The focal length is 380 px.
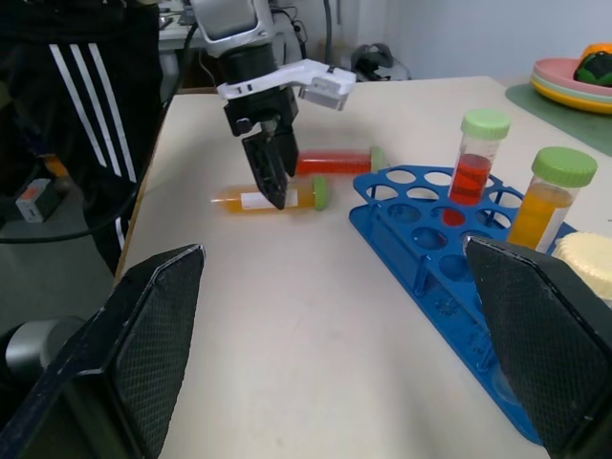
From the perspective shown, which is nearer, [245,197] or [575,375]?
[575,375]

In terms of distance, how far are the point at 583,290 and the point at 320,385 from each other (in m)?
0.20

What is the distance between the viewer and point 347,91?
31.8 centimetres

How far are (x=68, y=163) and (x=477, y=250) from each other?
933 millimetres

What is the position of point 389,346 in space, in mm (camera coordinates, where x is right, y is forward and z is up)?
(61, 264, -83)

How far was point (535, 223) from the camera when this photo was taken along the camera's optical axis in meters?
0.26

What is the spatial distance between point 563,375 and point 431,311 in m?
0.23

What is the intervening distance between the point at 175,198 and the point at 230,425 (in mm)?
259

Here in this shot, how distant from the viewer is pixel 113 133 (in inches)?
31.68

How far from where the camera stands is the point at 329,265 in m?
0.33

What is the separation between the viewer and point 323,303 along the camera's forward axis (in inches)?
11.63

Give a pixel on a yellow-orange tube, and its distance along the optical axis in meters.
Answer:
(303, 198), 0.379 meters

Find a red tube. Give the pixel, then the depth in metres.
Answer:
(337, 160), 0.431 metres

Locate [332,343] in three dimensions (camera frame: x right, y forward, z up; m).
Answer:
(0.021, 0.266, -0.081)

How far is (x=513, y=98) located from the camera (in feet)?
2.14

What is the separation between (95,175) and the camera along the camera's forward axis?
2.769 feet

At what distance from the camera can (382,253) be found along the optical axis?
1.076 ft

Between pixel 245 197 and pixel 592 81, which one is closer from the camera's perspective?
pixel 245 197

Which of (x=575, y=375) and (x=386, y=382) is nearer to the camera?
(x=575, y=375)
